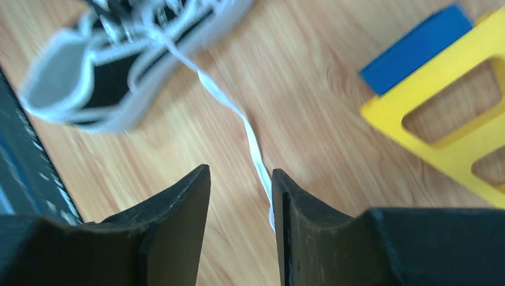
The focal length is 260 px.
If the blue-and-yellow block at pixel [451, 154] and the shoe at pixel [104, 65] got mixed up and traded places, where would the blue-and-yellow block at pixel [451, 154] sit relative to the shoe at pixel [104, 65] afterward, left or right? Left.
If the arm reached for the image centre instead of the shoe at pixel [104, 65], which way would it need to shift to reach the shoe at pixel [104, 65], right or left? Left.
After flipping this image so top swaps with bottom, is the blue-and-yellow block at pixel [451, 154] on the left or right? Right.
